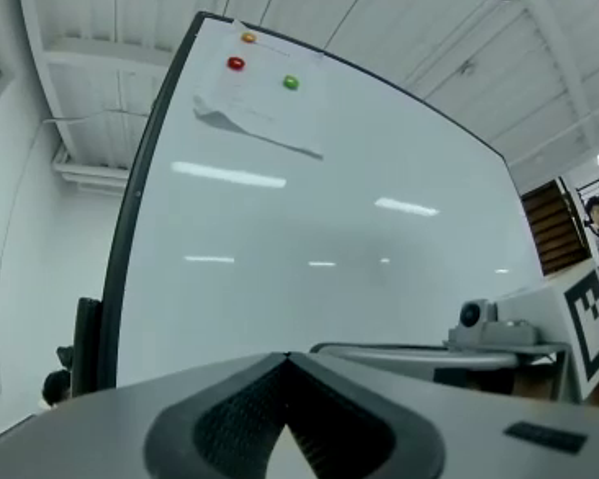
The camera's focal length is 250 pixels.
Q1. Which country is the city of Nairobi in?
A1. Nairobi is in Kenya.

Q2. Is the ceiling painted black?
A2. No, it's white.

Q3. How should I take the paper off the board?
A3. Hold the paper steady and pull the magnets off first so it doesn't tear.

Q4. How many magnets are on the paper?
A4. There are three magnets on the paper.

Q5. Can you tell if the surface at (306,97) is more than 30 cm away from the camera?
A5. Yes.

